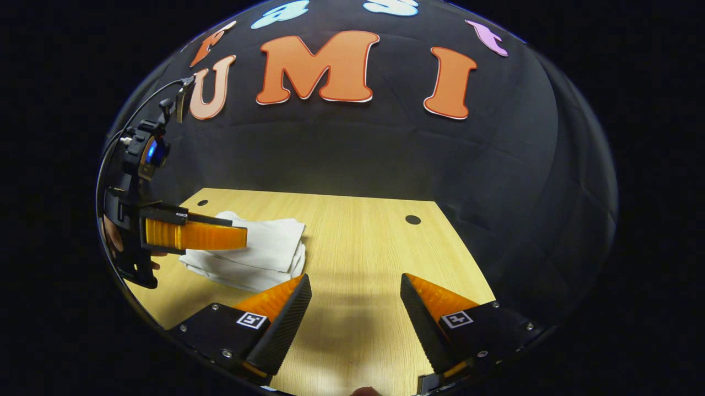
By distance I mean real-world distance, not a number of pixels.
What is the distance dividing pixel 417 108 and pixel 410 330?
60.8 cm

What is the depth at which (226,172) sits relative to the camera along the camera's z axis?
0.604 metres

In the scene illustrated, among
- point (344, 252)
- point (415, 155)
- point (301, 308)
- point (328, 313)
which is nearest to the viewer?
point (301, 308)

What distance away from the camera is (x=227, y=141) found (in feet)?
1.667

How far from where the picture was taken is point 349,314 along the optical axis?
261 mm

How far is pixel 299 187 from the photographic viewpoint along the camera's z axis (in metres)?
0.643

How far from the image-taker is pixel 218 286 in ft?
0.853

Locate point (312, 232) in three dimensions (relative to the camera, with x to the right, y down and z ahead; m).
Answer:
(-0.112, 0.093, 0.469)

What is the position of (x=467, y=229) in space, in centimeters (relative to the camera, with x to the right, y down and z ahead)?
(54.5, 14.5, 71.2)

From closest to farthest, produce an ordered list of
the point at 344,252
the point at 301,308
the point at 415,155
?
the point at 301,308, the point at 344,252, the point at 415,155

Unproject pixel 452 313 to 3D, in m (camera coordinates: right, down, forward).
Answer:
(0.060, 0.076, 0.074)

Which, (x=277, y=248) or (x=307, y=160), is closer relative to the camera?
(x=277, y=248)

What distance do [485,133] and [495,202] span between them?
0.360m

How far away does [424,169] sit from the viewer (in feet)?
1.829

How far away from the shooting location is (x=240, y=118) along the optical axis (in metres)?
0.451

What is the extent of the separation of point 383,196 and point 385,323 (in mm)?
494

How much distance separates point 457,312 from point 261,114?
25.73 inches

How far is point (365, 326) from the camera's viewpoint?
9.37 inches

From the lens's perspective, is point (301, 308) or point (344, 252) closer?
point (301, 308)

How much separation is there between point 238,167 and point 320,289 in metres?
0.601

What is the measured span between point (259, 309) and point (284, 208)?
0.513 meters

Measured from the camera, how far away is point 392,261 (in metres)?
0.396
